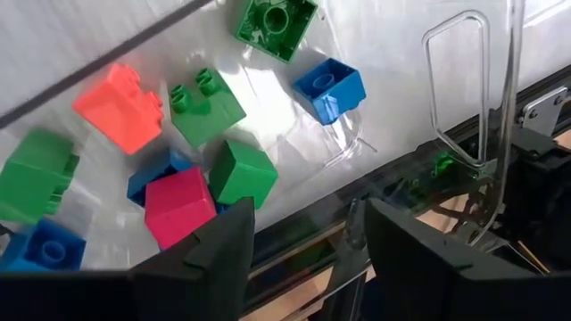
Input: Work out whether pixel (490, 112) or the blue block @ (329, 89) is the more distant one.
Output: pixel (490, 112)
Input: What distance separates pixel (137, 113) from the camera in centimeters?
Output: 13.7
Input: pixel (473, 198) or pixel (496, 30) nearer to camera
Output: pixel (496, 30)
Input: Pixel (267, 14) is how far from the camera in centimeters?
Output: 14.8
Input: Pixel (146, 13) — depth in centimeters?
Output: 14.4
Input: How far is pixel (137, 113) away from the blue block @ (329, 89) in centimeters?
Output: 10.5
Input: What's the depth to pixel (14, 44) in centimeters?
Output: 13.2
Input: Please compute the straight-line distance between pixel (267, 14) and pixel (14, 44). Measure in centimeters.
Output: 11.8
